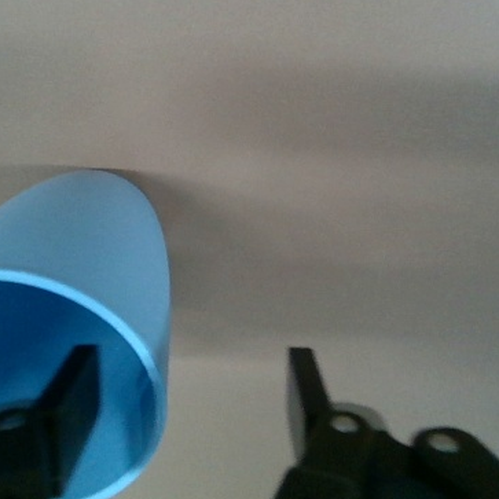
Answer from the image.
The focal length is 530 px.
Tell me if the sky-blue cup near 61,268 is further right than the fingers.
No
